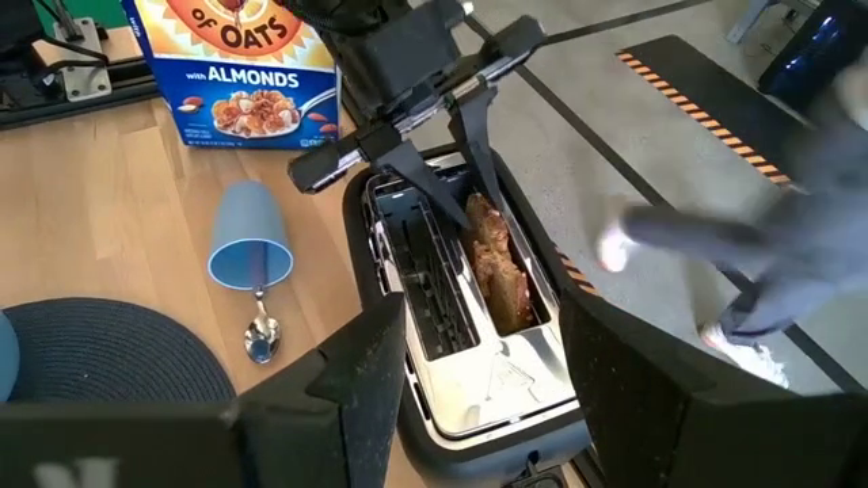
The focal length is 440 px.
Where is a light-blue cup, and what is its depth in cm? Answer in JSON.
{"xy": [251, 256], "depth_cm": 47.4}
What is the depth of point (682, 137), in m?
1.919
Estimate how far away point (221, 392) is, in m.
0.402
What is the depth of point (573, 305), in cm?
9.6
